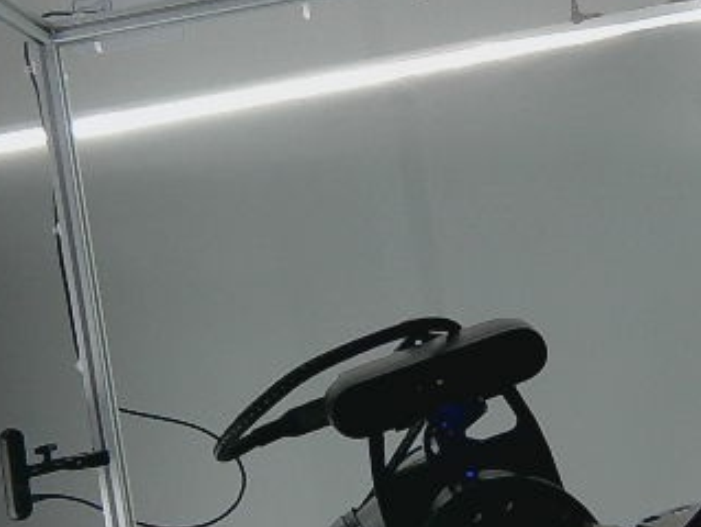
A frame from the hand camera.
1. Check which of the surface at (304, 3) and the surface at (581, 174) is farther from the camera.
the surface at (581, 174)
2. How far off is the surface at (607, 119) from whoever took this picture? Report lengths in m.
2.54 m
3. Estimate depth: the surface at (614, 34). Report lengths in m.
2.54 m
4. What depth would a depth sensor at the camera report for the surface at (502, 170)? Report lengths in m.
2.58 m
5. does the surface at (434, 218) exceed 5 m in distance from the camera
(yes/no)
no
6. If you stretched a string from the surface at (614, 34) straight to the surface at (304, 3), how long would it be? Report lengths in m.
1.29 m
